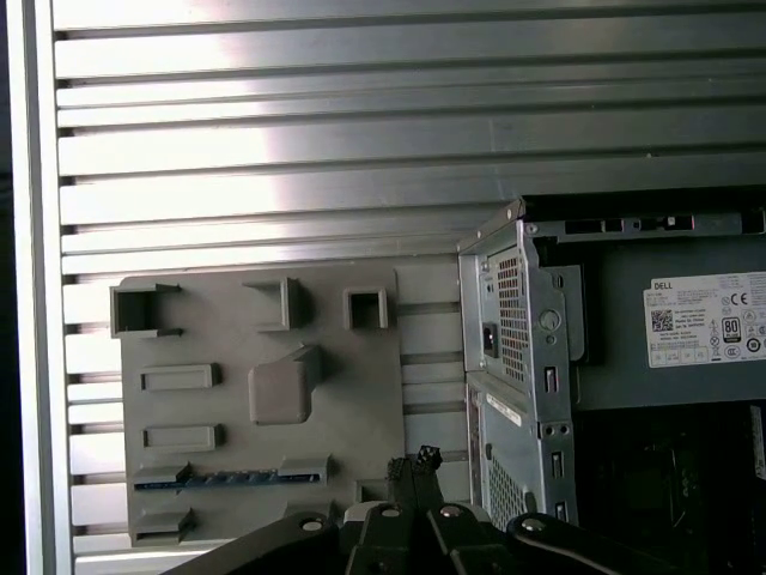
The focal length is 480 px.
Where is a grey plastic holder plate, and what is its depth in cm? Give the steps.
Location: (354, 424)
Edges: (124, 411), (402, 394)
Size in the image = √((402 − 124)² + (411 − 394)²) = 279 px
True size ≈ 21.7 cm
Distance from the camera = focal length × true size ÷ size in the image = 480 × 21.7 ÷ 279 = 37.3 cm
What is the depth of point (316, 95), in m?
0.385
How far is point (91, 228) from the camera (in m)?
0.382
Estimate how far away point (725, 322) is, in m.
0.228
